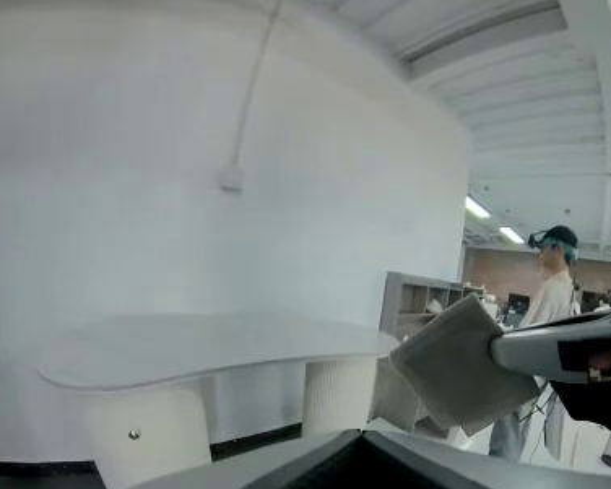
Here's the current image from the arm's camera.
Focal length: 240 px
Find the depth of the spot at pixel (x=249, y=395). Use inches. 44.2 inches.
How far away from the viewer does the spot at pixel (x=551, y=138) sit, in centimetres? 171.8 centimetres.
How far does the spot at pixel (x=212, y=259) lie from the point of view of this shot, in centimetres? 110.4 centimetres.
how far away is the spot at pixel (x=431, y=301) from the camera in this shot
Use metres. 1.750 metres.
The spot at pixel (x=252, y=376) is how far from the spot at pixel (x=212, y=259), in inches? 24.0 inches.
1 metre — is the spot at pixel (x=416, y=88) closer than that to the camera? No.
